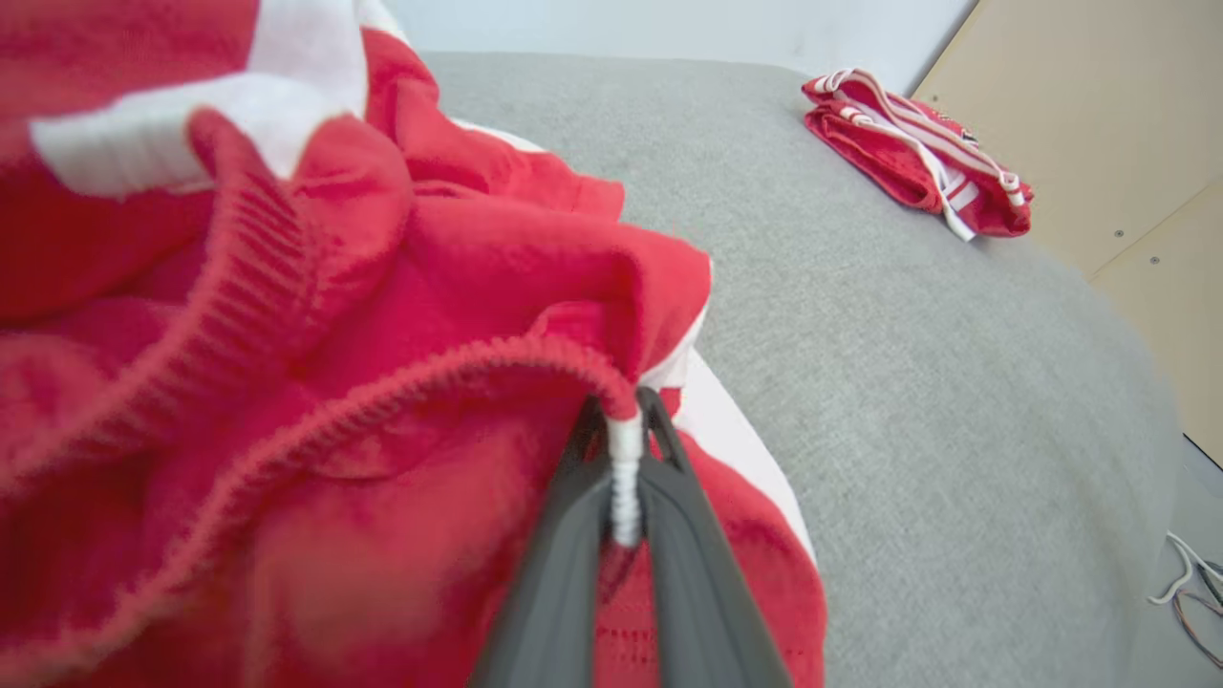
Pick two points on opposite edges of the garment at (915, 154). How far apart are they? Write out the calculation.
True span: about 17.7 cm
Endpoints: (801, 87), (1030, 222)
Apparent span = sqrt((1030 - 801)^2 + (222 - 87)^2) = 266 px
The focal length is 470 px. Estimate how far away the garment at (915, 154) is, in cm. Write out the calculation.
Distance = focal length * true span / apparent span = 470 * 17.7 / 266 = 31.3 cm
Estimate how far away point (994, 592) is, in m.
0.131
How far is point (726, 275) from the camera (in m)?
0.191
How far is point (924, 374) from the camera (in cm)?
18.5
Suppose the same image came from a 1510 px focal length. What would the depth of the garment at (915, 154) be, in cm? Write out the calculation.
Distance = focal length * true span / apparent span = 1510 * 17.7 / 266 = 100.5 cm
